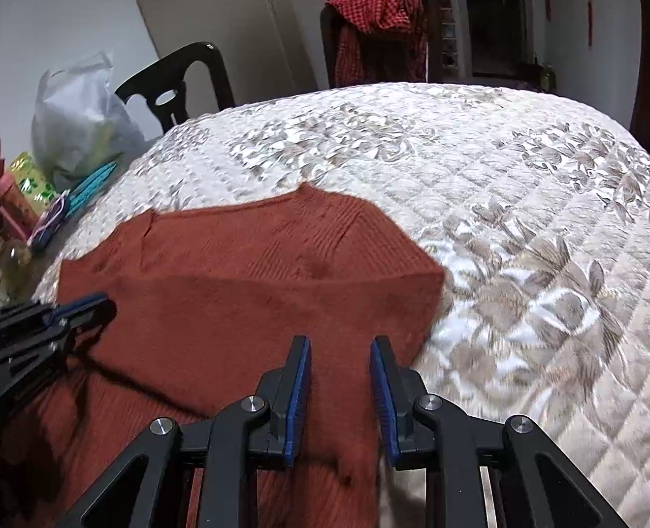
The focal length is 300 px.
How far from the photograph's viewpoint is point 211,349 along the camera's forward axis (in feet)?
0.496

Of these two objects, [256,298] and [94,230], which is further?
[94,230]

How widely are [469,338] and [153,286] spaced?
0.676ft

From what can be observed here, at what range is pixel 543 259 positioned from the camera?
0.495 ft

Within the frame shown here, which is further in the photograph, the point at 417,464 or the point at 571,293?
the point at 571,293

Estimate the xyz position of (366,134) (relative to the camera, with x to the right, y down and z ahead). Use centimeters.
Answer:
(4.3, -13.8, 29.9)

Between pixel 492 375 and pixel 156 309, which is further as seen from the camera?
pixel 156 309

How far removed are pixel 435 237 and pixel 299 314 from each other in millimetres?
98

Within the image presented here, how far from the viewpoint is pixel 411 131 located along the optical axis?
28.5cm

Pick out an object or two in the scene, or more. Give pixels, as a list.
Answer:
- pale plastic bag [80, 116]

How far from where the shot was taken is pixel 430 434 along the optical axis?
0.066 m

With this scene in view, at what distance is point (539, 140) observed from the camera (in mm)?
234

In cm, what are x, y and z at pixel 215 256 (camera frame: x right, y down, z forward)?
(-8.1, -0.6, 21.6)

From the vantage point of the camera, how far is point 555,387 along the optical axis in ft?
0.341

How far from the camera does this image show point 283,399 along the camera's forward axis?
81 mm

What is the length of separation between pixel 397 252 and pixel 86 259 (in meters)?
0.337

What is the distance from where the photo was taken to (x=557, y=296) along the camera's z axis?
133 millimetres

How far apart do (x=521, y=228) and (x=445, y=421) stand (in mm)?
158
